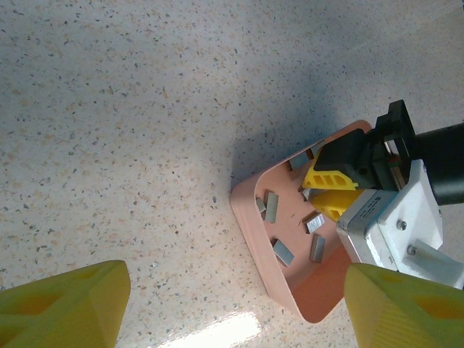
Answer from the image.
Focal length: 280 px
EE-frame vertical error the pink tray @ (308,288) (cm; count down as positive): +14.8
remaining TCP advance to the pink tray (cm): 12.5
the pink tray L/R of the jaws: right
